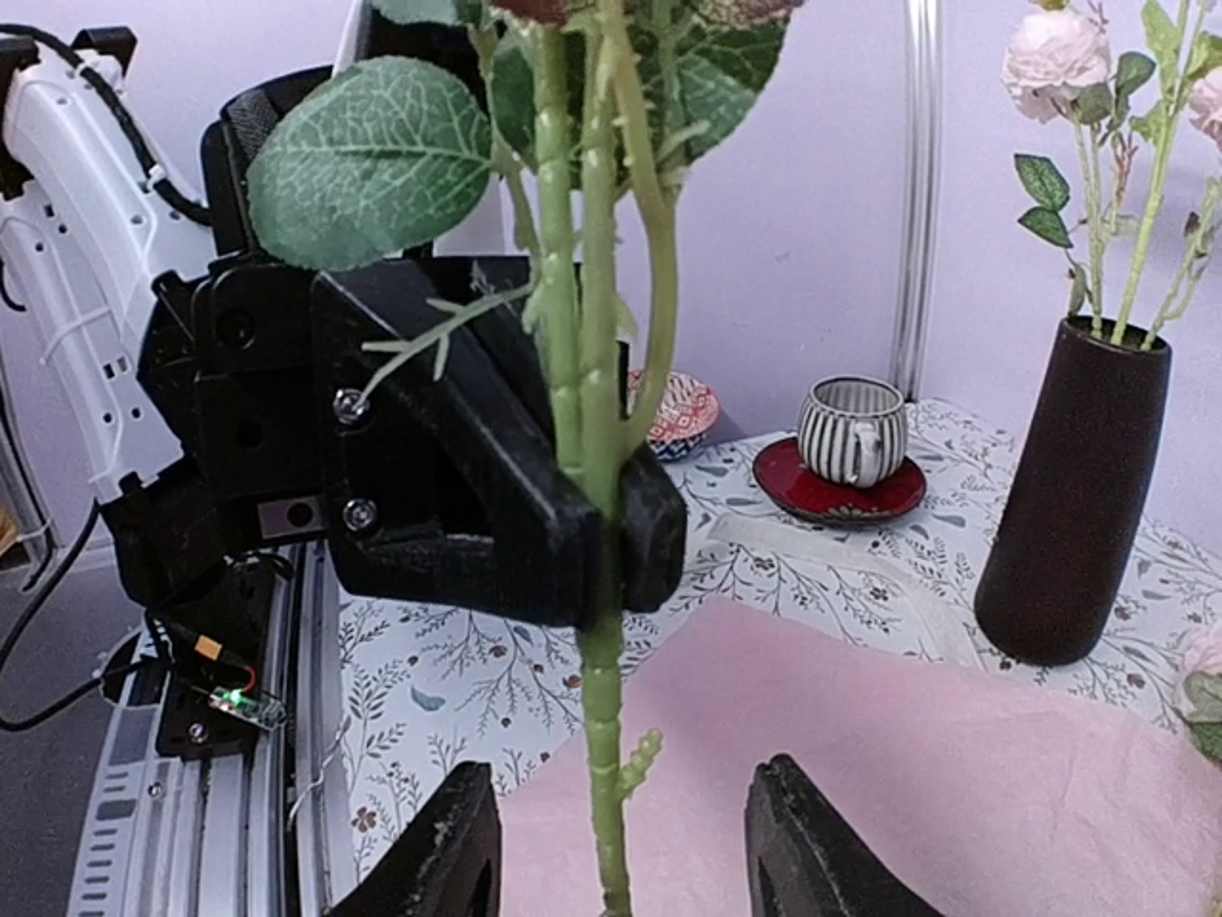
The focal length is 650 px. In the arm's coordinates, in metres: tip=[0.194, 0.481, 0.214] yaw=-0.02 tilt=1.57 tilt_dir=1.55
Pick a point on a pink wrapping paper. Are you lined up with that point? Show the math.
Pink wrapping paper: pixel (1016, 801)
Spot straight below the gripper: (622, 787)
Offset right in the picture: about 0.199 m
Offset up in the picture: about 0.097 m, ignoring height (the point only appears below the landing spot because of the viewpoint)
Picture right, in the arm's axes = (cos(yaw), sin(yaw)) = (cos(-0.02), sin(-0.02)) = (1.000, -0.020)
Picture up, in the arm's axes = (-sin(yaw), cos(yaw)) = (0.020, 1.000)
Move = offset right * picture right + offset up * picture up = 0.199 * (1.000, -0.020) + 0.097 * (0.020, 1.000) = (0.201, 0.093) m
New position = tip + move = (0.194, 0.481) + (0.201, 0.093) = (0.395, 0.574) m
Length of the move = sqrt(0.201^2 + 0.093^2) = 0.221 m
Lined up (within 0.02 m)? 0.221 >= 0.02, so no
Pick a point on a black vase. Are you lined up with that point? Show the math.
Black vase: pixel (1058, 558)
Spot straight below the gripper: (622, 787)
Offset right in the picture: about 0.255 m
Offset up in the picture: about 0.200 m
Picture right, in the arm's axes = (cos(yaw), sin(yaw)) = (cos(-0.02), sin(-0.02)) = (1.000, -0.020)
Picture up, in the arm's axes = (-sin(yaw), cos(yaw)) = (0.020, 1.000)
Move = offset right * picture right + offset up * picture up = 0.255 * (1.000, -0.020) + 0.200 * (0.020, 1.000) = (0.259, 0.195) m
New position = tip + move = (0.194, 0.481) + (0.259, 0.195) = (0.453, 0.676) m
Length of the move = sqrt(0.259^2 + 0.195^2) = 0.324 m
Lined up (within 0.02 m)? 0.324 >= 0.02, so no
